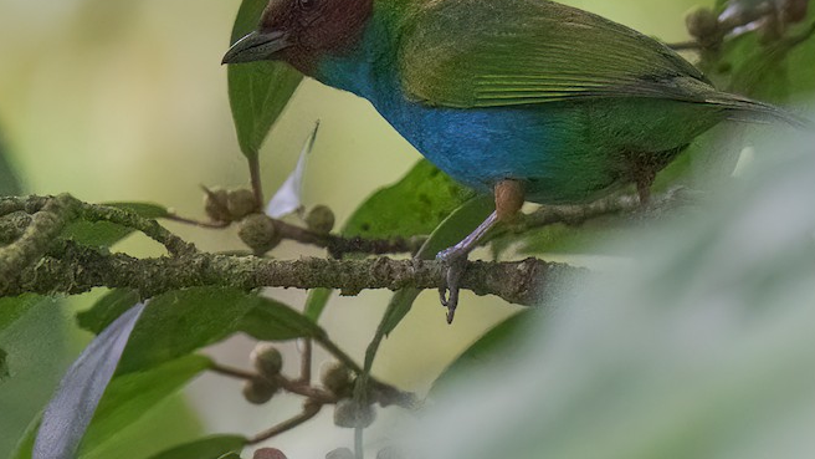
the bird at x=498, y=85 or the spot at x=549, y=407 nearer to camera
The spot at x=549, y=407
How much extra depth does the spot at x=572, y=108 have over the spot at x=772, y=362, in millimeters? Roughly is fine.
249 mm
If I'm looking through this camera, how far away is the spot at x=777, y=9, in millimeters? Roughly is fine.
474 mm
Calculate the distance from the bird at x=498, y=85 to the spot at x=777, y=9. Give it in millimeters. Roughly is fine.
66 mm
